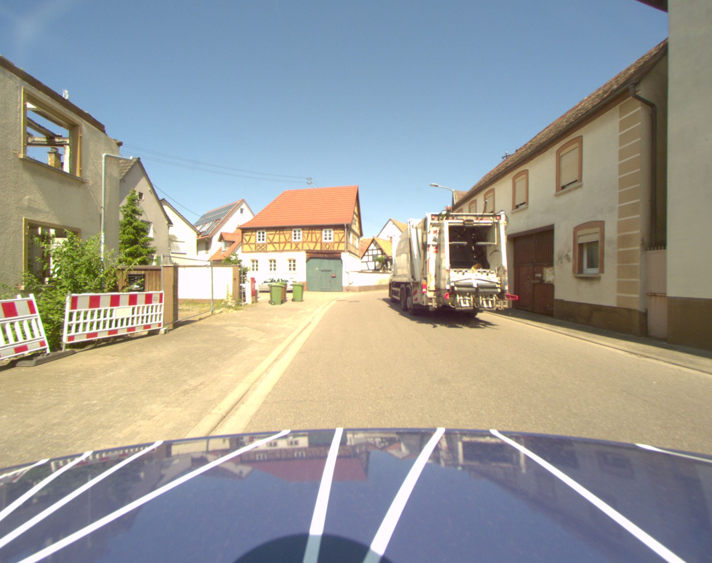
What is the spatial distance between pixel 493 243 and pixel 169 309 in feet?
31.8

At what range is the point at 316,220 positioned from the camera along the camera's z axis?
29209mm

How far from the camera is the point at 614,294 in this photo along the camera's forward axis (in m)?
8.29

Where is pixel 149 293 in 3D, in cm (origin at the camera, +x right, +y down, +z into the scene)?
(-563, 33, 783)

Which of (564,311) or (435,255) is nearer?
(435,255)

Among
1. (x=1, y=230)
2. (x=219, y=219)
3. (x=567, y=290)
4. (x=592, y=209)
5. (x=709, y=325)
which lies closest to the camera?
(x=1, y=230)

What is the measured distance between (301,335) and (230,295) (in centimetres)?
708

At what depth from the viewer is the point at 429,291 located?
840cm

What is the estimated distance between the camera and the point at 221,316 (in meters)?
11.5

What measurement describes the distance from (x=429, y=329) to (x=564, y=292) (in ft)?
16.0

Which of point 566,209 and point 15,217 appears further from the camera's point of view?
point 566,209

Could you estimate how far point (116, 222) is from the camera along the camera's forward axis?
8.12 m

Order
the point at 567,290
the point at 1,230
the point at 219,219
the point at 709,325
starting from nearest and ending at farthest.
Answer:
the point at 1,230 < the point at 709,325 < the point at 567,290 < the point at 219,219

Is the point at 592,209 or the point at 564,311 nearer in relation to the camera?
the point at 592,209

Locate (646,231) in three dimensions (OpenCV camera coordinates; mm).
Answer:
(6940, -1207, 7616)

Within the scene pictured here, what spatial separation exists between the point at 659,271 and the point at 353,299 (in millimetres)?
15729

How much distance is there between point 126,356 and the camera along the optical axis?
578 cm

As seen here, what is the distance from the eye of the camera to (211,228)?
40573 millimetres

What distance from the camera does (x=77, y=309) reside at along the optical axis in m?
5.31

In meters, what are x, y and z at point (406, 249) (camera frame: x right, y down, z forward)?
(1.98, -1.29, 12.36)

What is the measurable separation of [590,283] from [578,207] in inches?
91.4

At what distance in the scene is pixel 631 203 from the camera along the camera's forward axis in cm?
781

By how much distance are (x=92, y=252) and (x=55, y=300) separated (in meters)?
1.23
